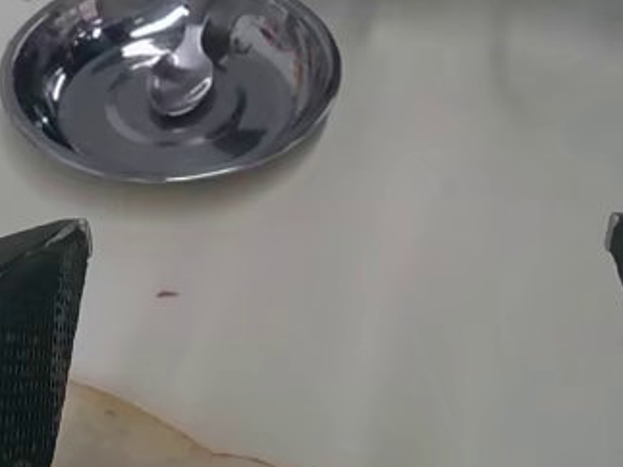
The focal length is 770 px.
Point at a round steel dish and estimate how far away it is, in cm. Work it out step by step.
Position in the image: (78, 64)
Edges: (0, 77), (338, 77)
Size in the image = 338 - 0 = 338 px
True size: about 13.6 cm
Distance = focal length * true size / size in the image = 770 * 13.6 / 338 = 31.0 cm
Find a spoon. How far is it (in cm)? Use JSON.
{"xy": [180, 83], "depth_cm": 33.2}
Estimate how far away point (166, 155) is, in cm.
30.2
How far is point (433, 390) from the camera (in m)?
0.239
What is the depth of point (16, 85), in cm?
30.8
